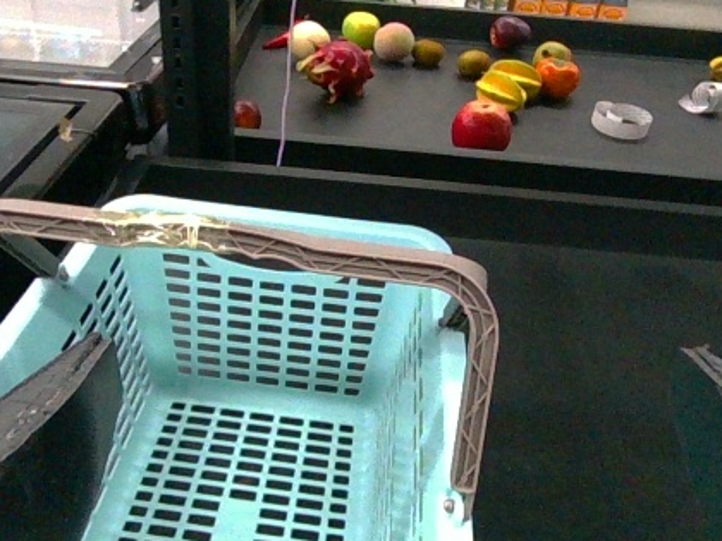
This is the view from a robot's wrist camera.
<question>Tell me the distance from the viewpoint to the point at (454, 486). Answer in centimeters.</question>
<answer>35 centimeters</answer>
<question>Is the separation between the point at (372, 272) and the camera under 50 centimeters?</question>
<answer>Yes</answer>
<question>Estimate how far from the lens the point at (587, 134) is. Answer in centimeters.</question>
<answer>127 centimeters</answer>
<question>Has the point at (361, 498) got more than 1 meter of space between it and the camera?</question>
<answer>No</answer>
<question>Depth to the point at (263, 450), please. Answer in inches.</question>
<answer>24 inches</answer>
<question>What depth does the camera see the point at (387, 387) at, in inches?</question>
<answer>25 inches</answer>
